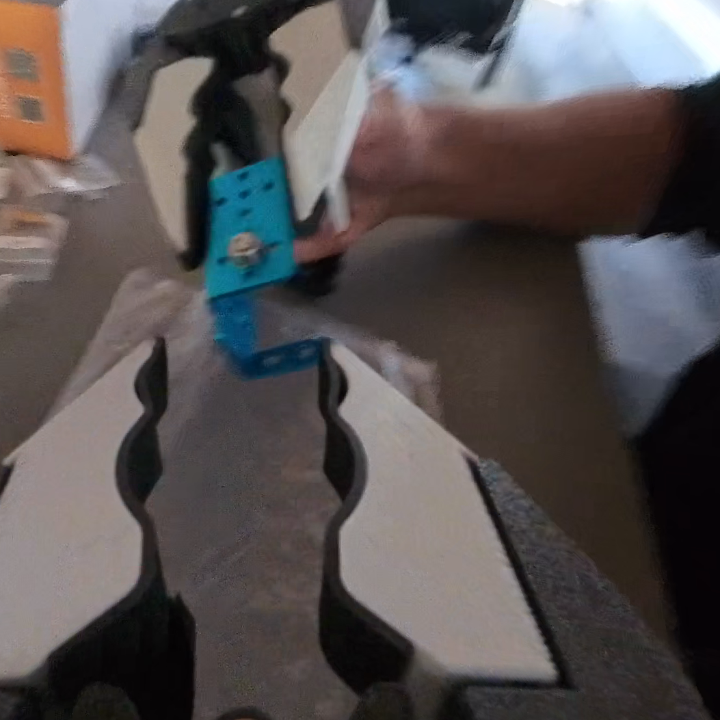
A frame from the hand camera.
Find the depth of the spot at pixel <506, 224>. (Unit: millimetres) Estimated at 441 millimetres.
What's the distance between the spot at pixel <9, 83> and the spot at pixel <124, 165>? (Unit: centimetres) They're about 7.9 centimetres apart.
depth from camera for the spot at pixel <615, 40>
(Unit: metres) About 4.202 metres.
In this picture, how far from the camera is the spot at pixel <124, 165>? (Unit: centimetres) It's about 35.7 centimetres away.
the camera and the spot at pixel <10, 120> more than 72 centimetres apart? No
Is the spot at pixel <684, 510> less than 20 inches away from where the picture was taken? Yes
